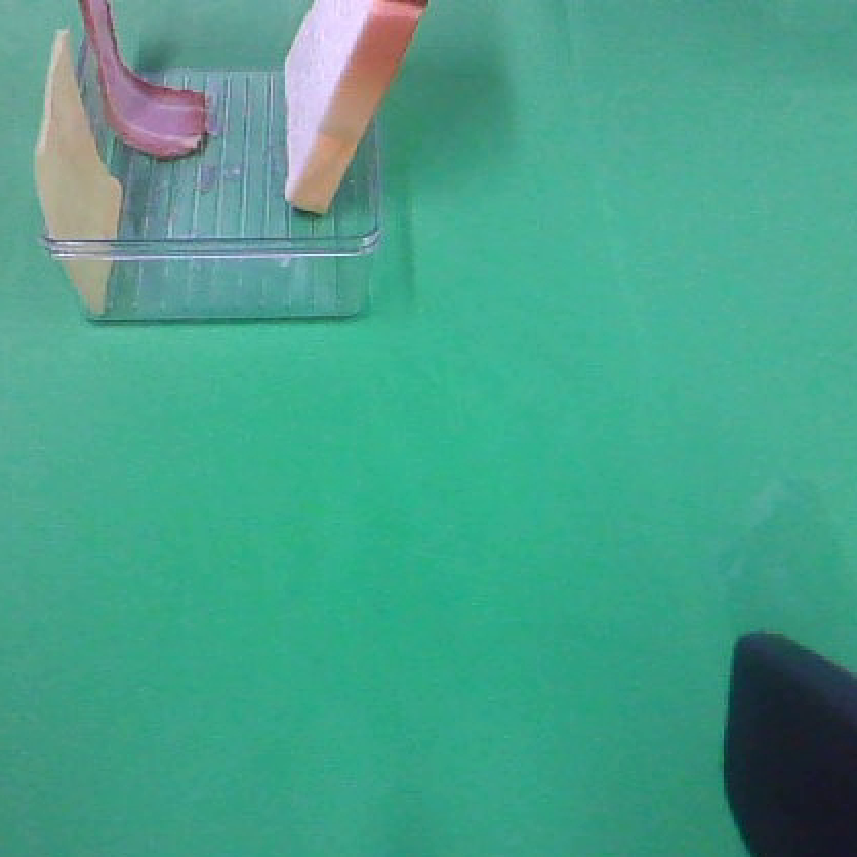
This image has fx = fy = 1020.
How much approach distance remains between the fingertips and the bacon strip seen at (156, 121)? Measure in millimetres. 426
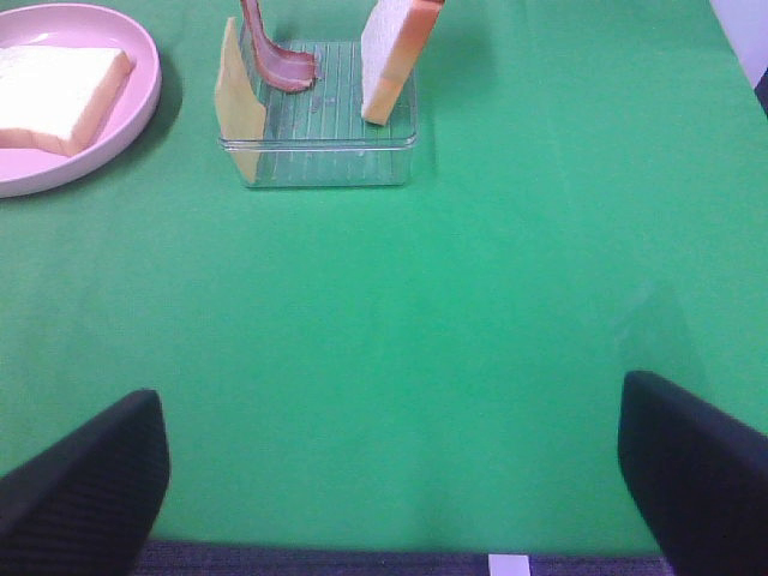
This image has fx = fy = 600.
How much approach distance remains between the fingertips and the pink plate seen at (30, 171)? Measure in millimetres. 338
